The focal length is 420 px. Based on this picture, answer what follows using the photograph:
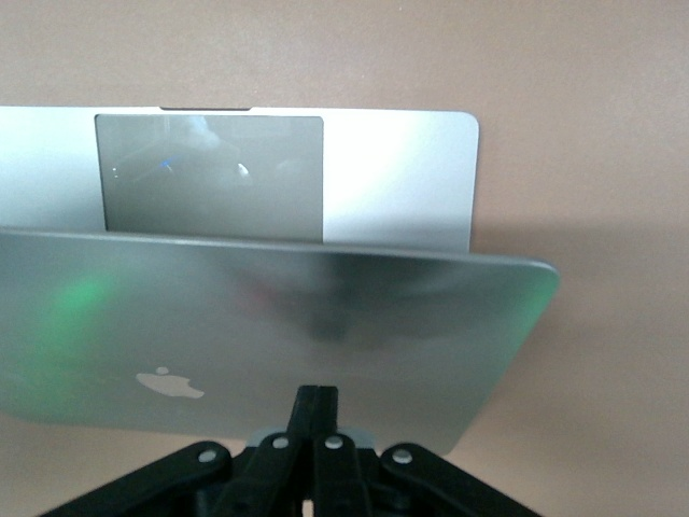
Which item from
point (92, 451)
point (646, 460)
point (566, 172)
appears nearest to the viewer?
point (566, 172)

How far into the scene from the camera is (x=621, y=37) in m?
0.216

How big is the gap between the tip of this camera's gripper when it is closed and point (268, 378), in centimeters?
5.2

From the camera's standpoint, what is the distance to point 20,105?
25.1 cm

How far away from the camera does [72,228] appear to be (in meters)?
0.258

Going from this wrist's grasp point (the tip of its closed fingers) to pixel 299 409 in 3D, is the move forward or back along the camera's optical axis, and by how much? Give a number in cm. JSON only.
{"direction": "back", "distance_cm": 2.5}

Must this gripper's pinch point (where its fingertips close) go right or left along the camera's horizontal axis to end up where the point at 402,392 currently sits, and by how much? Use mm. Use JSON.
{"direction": "right", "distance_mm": 39}

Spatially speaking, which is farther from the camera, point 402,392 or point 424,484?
point 402,392

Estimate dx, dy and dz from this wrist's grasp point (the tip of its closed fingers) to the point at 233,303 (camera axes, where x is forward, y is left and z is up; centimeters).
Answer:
(0.4, 3.5, 4.2)

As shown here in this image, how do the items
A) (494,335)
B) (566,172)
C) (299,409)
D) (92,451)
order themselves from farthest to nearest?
(92,451), (566,172), (494,335), (299,409)

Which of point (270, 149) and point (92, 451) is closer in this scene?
point (270, 149)

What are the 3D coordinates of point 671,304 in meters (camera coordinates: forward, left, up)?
(0.244, -0.192, -0.026)

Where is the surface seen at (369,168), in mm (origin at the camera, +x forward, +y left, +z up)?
(233, -13, 51)

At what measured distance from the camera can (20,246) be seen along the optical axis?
0.500 feet

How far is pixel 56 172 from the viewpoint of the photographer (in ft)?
0.825

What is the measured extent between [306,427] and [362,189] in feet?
0.469

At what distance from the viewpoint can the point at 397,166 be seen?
232mm

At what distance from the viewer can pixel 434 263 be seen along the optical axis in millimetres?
146

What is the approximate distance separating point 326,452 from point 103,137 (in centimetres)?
22.9

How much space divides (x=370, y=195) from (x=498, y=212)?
7.5 centimetres

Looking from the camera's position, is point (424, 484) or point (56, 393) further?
point (56, 393)

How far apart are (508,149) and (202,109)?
17.5 centimetres

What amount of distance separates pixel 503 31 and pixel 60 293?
9.79 inches

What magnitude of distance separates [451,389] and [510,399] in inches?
3.30

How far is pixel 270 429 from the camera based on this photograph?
9.86 inches

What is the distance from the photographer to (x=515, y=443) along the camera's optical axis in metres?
0.272

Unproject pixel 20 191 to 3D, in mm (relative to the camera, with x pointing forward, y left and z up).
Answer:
(256, 203, 43)
